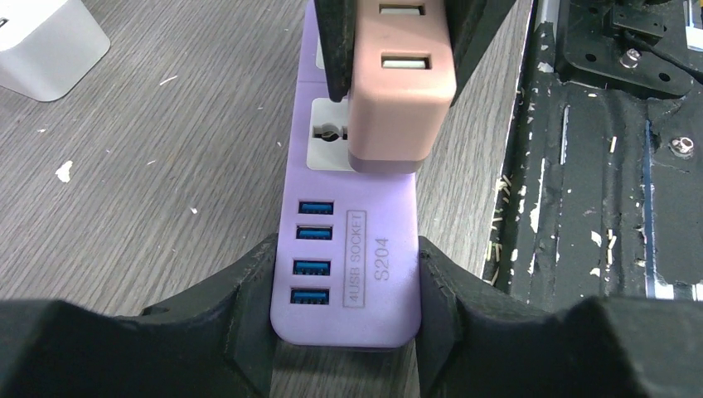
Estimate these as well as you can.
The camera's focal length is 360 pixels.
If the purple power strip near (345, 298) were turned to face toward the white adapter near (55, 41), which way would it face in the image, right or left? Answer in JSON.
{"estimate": "left"}

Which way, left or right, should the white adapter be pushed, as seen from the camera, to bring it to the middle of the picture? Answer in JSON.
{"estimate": "right"}

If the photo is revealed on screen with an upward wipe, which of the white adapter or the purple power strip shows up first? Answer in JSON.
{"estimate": "the purple power strip"}

